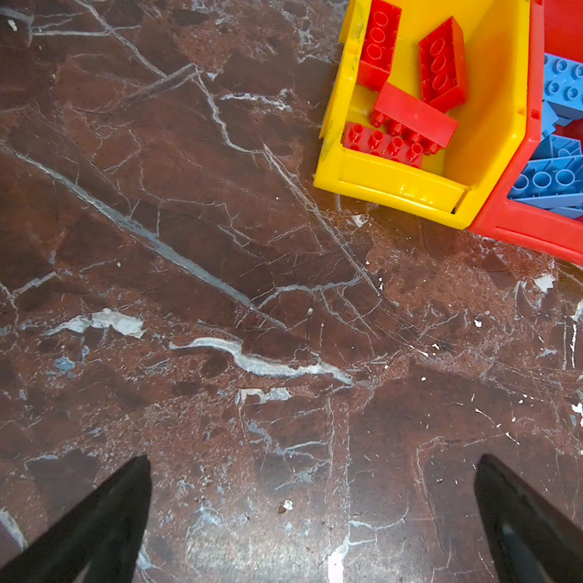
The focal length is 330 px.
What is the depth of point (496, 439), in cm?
25.0
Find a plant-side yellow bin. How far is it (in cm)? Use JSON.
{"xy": [441, 193], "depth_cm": 23.1}
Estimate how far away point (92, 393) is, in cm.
20.2
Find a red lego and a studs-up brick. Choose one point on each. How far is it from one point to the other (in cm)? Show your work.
Red lego: at (441, 49), depth ≈ 27.1 cm
Studs-up brick: at (574, 81), depth ≈ 27.2 cm
Difference in the image plane ≈ 11.4 cm
Depth difference = 27.2 - 27.1 = 0.1 cm
Total distance = √(difference in the image plane² + depth difference²) = √(11.4² + 0.1²) = 11.4 cm
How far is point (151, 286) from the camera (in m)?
0.22
